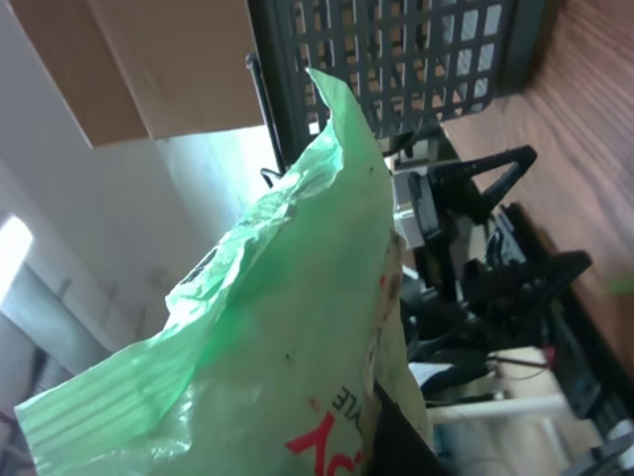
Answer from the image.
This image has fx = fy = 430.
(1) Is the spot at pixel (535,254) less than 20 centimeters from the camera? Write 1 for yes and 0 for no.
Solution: 0
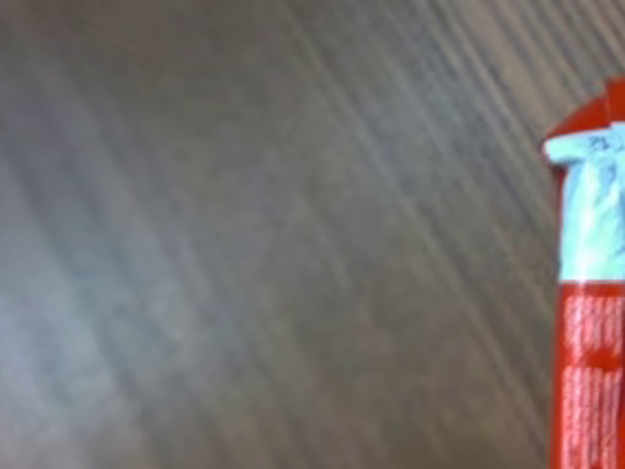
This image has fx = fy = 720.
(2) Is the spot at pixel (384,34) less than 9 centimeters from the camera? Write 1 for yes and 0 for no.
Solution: 0
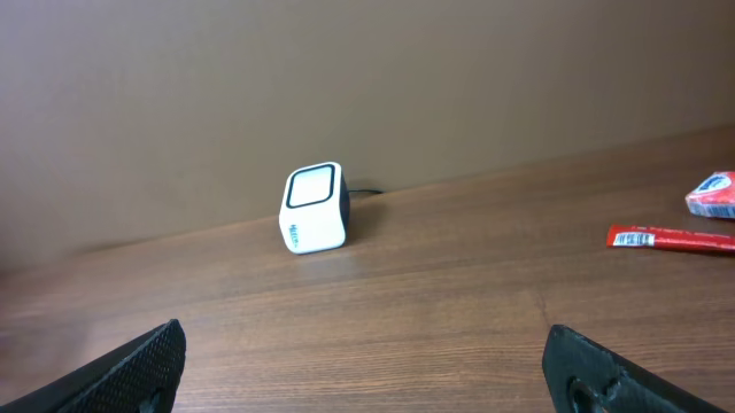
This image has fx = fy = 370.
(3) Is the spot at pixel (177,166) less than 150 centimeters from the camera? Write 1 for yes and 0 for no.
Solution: 1
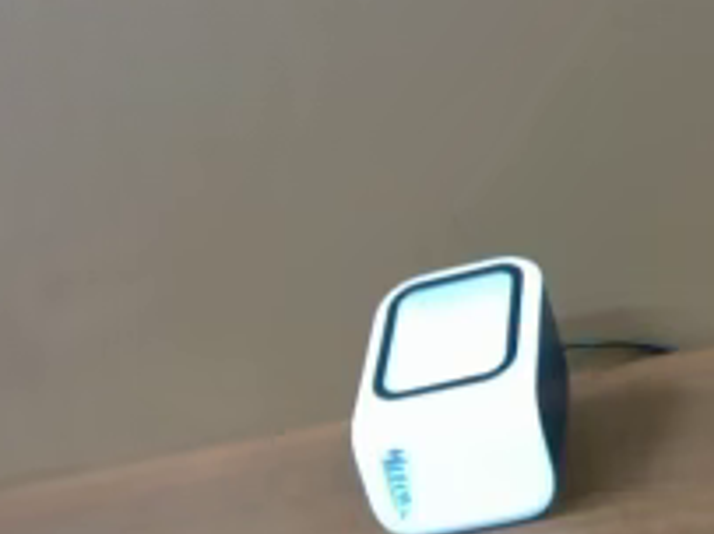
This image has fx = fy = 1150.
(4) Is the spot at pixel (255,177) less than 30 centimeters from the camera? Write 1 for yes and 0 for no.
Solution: 0
